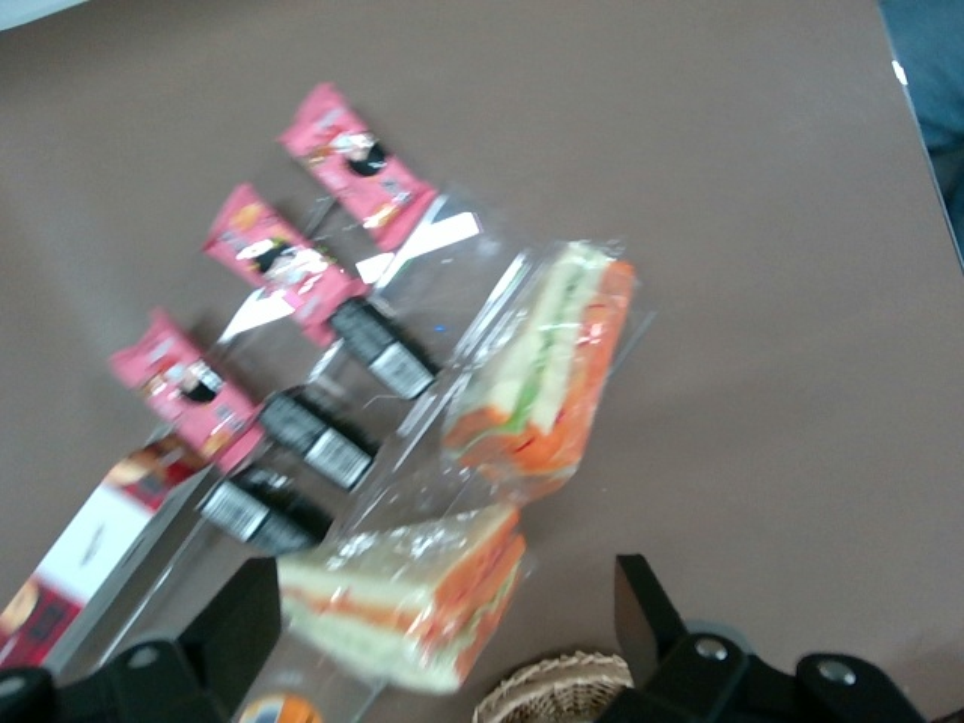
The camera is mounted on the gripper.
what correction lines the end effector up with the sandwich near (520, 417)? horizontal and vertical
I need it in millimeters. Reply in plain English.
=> To center the sandwich near (520, 417) on the tool axis, the gripper moves 22 mm to the right and 19 mm up.
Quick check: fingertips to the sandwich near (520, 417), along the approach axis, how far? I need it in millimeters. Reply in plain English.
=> Only counting the approach direction, the sandwich near (520, 417) is forward of the fingertip plane by 89 mm.
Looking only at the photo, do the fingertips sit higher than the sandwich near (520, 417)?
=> No.
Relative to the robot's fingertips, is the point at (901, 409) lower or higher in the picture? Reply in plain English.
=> In the picture, the point at (901, 409) appears higher than the robot's fingertips.
